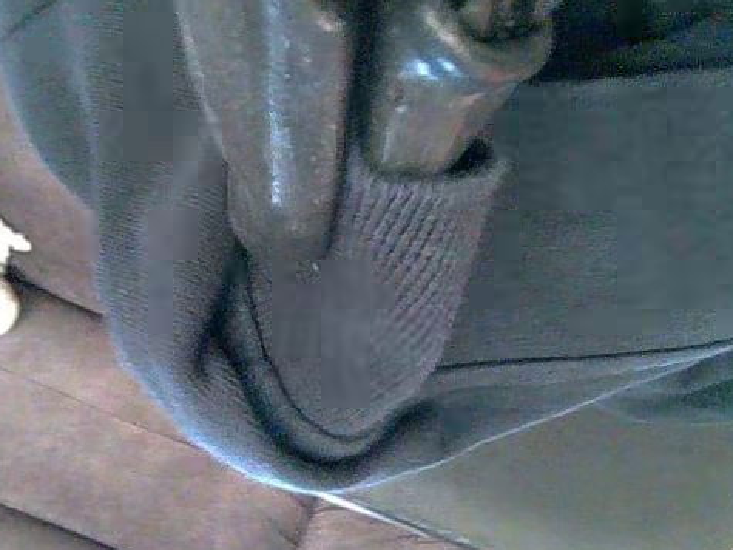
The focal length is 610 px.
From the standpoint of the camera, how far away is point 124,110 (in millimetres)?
98

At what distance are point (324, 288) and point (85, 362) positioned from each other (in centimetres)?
84.2

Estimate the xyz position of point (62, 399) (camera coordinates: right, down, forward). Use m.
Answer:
(-0.411, 0.168, 0.802)

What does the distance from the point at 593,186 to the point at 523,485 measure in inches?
10.03

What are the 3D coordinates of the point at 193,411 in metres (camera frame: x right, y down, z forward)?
(-0.025, 0.019, 0.086)

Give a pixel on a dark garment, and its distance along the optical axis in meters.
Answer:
(414, 286), 0.067 meters

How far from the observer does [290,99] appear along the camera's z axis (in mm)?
57

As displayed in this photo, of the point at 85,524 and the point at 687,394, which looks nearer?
the point at 687,394

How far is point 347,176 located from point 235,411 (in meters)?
0.042

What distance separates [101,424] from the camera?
80.8 cm

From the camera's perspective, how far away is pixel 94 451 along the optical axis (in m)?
0.805

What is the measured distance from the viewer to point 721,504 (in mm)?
332

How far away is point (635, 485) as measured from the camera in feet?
1.060

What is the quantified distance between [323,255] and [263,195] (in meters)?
0.010

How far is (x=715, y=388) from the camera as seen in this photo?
224 millimetres

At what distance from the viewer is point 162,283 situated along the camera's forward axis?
8.5 cm

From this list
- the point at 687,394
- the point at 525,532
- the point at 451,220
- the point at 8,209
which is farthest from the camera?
the point at 8,209

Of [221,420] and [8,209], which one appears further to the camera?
[8,209]
